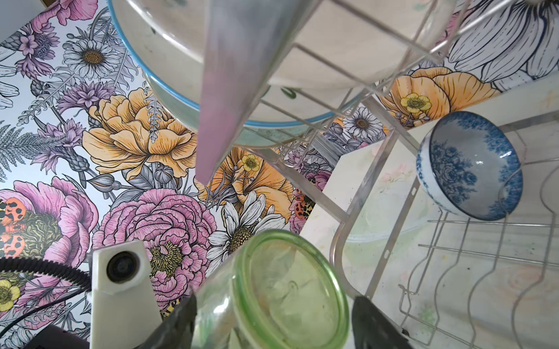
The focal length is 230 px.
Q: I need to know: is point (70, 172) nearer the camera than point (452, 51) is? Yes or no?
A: no
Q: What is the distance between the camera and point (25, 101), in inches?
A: 22.9 inches
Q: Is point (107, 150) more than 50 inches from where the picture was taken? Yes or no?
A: no
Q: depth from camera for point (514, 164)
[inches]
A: 10.7 inches
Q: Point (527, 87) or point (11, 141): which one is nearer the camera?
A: point (527, 87)
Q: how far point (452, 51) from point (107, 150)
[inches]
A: 33.2 inches
